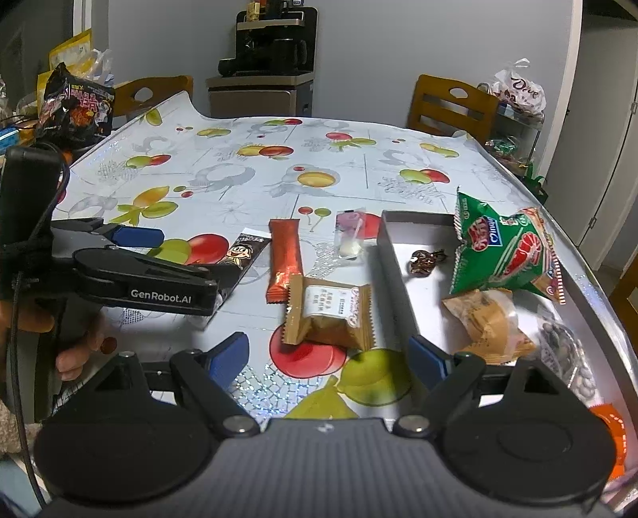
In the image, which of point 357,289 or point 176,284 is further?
point 357,289

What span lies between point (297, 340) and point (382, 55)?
147.0 cm

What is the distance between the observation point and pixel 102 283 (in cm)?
12.5

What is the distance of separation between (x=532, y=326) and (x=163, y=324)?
0.327 m

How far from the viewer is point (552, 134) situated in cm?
117.7

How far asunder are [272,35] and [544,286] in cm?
147.1

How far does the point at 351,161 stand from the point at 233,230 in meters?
0.261

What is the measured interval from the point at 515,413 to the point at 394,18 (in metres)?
1.575

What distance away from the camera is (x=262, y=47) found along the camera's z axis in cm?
111.4

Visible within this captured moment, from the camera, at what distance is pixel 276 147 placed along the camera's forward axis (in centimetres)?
52.1

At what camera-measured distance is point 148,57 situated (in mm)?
1205

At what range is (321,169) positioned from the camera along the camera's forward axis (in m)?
0.450

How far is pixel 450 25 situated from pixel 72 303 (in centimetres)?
162.9

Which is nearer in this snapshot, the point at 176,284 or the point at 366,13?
the point at 176,284

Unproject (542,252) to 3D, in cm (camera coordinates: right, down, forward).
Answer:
(19.4, -1.2, 21.3)

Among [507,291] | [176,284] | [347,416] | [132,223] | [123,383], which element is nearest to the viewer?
[123,383]

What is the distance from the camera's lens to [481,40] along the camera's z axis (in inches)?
38.44

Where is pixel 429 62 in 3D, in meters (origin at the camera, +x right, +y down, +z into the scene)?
(0.508, -0.985, 1.132)

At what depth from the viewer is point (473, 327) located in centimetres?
18.6

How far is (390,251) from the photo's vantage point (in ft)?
0.807

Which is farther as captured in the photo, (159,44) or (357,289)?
(159,44)

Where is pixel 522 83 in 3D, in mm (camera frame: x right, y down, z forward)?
(872, -808, 909)

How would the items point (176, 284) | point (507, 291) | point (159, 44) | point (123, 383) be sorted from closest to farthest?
point (123, 383) < point (176, 284) < point (507, 291) < point (159, 44)
